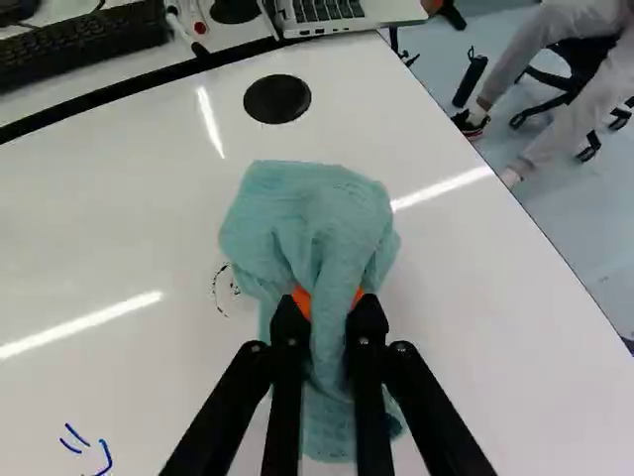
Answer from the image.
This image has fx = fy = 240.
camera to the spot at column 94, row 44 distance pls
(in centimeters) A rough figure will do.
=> 32 centimeters.
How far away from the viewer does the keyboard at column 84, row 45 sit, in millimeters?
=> 319 millimeters.
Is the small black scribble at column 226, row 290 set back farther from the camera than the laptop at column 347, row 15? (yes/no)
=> No.
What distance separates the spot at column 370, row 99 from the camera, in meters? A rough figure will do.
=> 0.31 meters.
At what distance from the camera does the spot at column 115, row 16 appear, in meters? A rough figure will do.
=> 0.35 meters.
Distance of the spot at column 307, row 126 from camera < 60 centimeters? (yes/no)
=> Yes.
